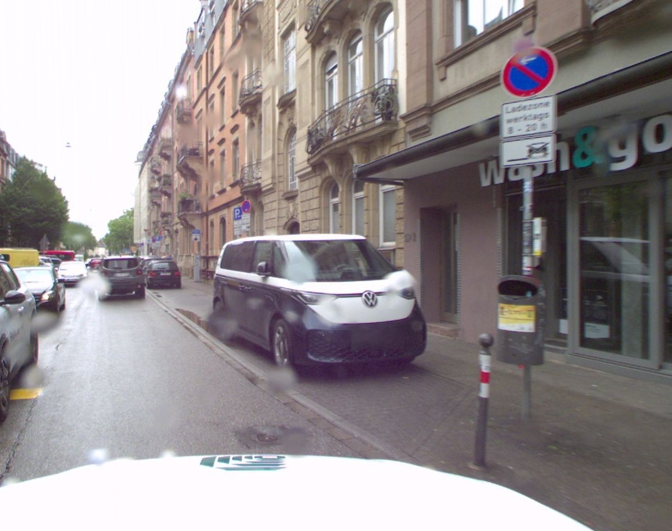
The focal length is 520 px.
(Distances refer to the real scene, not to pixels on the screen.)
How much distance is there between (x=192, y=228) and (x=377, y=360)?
28731 mm

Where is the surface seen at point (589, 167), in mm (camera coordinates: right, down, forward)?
(3099, -1240, 7397)

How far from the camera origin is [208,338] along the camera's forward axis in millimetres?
9863

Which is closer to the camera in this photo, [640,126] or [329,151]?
[640,126]

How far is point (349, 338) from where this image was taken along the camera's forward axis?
263 inches

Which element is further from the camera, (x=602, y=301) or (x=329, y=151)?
(x=329, y=151)

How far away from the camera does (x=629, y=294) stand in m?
7.29

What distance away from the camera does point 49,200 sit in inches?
2258

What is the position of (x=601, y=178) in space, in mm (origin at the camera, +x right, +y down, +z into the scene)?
(3135, -1060, 7164)

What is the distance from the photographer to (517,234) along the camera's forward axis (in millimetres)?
8784

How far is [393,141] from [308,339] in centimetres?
650

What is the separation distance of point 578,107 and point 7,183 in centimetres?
6587

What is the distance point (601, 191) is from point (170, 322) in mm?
9039

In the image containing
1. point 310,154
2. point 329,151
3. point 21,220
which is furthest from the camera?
point 21,220

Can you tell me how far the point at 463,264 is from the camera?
952cm

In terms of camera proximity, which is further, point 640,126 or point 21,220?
point 21,220

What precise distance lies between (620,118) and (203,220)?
27.0 metres

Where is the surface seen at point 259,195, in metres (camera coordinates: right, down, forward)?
(-3.22, -2.78, 20.77)

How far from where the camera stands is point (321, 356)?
655 cm

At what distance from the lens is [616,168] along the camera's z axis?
21.1 ft

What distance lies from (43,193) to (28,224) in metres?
4.30

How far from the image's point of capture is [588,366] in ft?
24.3

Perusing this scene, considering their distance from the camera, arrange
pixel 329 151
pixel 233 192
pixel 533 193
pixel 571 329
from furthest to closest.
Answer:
pixel 233 192 → pixel 329 151 → pixel 533 193 → pixel 571 329
